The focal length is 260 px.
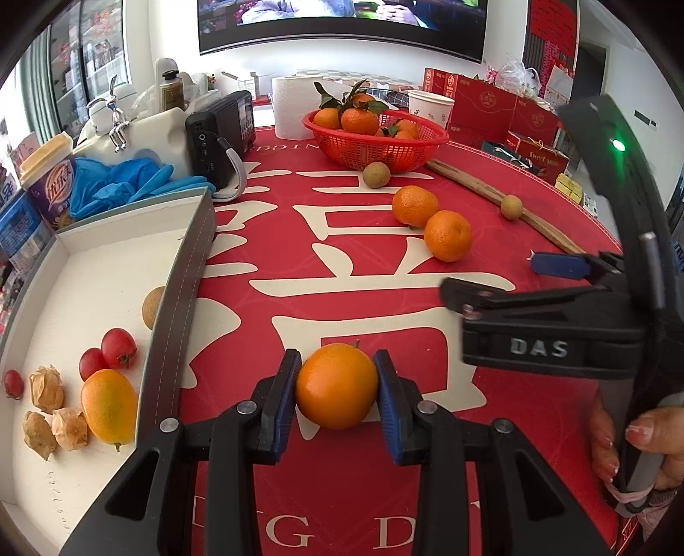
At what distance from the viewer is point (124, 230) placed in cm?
17.9

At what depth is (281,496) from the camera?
88 millimetres

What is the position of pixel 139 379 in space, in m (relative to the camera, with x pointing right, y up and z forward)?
(-0.111, -0.049, 0.112)

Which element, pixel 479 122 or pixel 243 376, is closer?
pixel 243 376

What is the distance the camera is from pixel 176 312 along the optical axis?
0.119m

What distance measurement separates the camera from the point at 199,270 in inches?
6.15

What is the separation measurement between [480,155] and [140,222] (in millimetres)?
484

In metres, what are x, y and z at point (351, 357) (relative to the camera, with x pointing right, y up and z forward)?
(0.006, -0.025, 0.099)

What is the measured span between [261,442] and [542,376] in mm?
162

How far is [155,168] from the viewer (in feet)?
0.651

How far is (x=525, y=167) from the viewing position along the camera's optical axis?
2.843 feet

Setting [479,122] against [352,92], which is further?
[479,122]

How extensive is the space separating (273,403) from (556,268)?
213 millimetres

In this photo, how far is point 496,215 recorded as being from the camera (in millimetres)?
229

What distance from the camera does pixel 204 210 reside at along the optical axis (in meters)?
0.164

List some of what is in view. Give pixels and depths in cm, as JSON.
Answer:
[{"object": "round orange mandarin", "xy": [337, 386], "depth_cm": 9.1}]

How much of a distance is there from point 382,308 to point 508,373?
0.088 m

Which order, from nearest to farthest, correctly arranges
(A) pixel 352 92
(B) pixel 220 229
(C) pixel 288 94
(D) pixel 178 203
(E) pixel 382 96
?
(D) pixel 178 203, (B) pixel 220 229, (A) pixel 352 92, (C) pixel 288 94, (E) pixel 382 96
